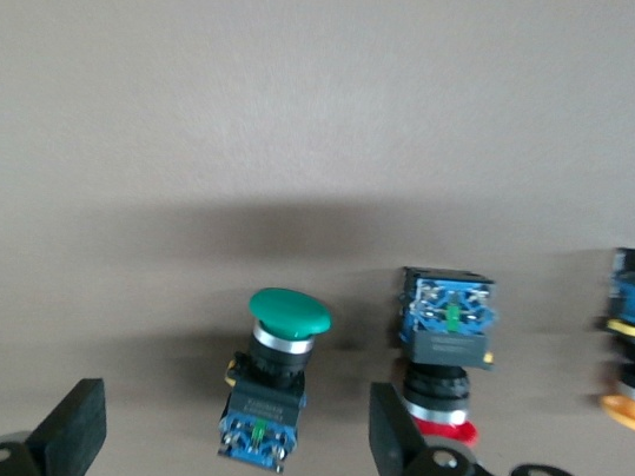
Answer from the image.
> How long is the green-capped button physically?
approx. 3.8cm
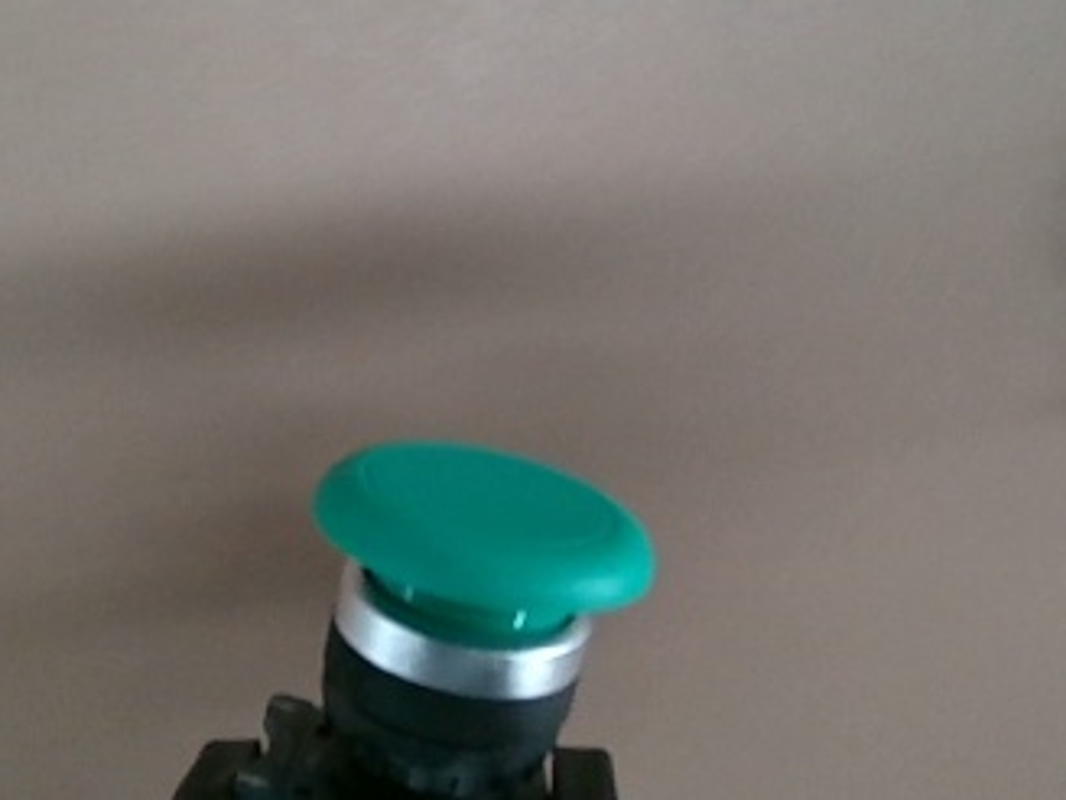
> How long is the green cap physically?
approx. 3.8cm
